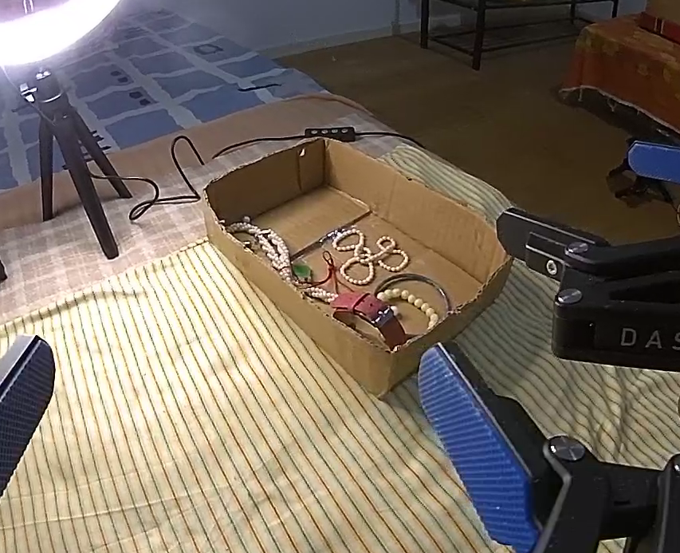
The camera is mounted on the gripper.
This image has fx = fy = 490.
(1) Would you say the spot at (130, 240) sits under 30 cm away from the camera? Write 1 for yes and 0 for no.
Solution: 0
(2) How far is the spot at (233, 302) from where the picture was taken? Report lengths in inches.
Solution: around 17.0 in
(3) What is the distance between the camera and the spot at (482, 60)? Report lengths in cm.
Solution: around 196.4 cm
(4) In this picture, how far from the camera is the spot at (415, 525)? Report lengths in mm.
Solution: around 293 mm
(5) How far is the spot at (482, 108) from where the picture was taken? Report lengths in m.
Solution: around 1.591 m
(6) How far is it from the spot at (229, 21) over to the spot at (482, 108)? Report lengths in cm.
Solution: around 104.0 cm
